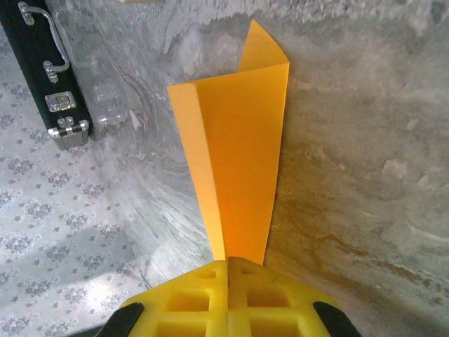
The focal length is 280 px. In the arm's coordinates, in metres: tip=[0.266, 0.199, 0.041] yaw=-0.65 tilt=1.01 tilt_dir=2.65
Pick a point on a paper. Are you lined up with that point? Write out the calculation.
Paper: at (238, 155)
Where the gripper would land if lowered straight down: (288, 238)
Gap right in the picture ≈ -0.011 m
Gap up in the picture ≈ 0.037 m
Picture right, in the arm's axes = (cos(yaw), sin(yaw)) = (cos(-0.65), sin(-0.65)) = (0.796, -0.605)
Picture up, in the arm's axes = (-sin(yaw), cos(yaw)) = (0.605, 0.796)
Move = gap right × picture right + gap up × picture up = -0.011 × (0.796, -0.605) + 0.037 × (0.605, 0.796) = (0.014, 0.036) m
New position = tip + move = (0.266, 0.199) + (0.014, 0.036) = (0.280, 0.235) m
Length of the move = √(0.014² + 0.036²) = 0.039 m
Lined up (within 0.02 m)? 0.039 ≥ 0.02, so no
